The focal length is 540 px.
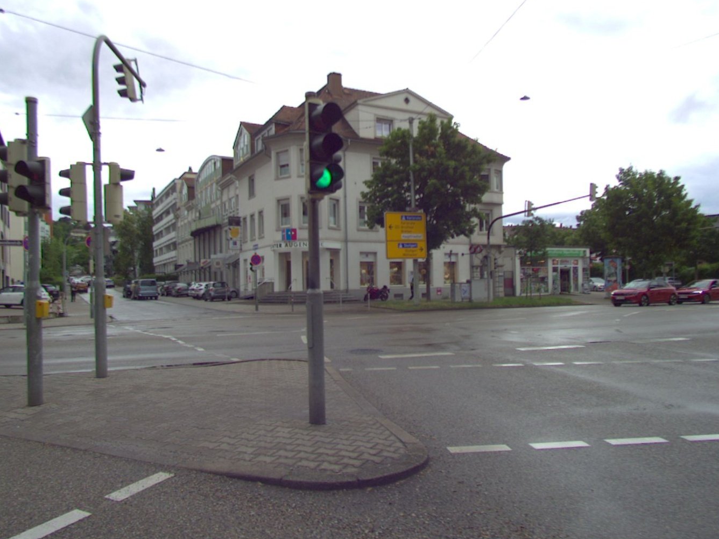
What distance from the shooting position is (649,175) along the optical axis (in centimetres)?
4357

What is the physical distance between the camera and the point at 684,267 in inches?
2523

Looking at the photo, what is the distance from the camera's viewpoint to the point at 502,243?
44906 mm

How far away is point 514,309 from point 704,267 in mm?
49772

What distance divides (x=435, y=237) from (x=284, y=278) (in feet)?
38.2

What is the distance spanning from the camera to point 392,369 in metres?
8.91

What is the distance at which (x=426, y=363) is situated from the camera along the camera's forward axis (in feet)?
30.9

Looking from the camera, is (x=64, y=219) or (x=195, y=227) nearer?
(x=64, y=219)

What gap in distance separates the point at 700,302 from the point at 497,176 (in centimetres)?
1810

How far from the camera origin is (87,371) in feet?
29.1

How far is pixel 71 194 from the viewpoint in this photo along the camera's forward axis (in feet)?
24.8

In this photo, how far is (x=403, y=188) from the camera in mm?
34141

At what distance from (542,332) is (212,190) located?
170 feet

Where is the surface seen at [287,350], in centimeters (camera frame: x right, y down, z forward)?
(-154, 169, 1131)

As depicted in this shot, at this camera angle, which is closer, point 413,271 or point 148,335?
point 148,335

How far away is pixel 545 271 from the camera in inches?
1965

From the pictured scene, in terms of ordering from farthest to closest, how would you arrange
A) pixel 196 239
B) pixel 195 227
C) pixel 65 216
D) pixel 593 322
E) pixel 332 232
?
pixel 196 239 > pixel 195 227 > pixel 332 232 > pixel 593 322 > pixel 65 216

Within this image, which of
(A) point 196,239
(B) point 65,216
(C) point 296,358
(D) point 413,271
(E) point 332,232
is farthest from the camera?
(A) point 196,239

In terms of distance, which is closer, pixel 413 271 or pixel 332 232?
pixel 332 232

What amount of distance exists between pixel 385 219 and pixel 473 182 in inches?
211

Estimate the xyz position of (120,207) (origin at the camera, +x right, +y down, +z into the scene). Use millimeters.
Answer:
(-3535, -893, 7798)

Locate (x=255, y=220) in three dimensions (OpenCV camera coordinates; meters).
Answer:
(-8.38, -3.81, 43.07)

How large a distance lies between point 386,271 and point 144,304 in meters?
25.8
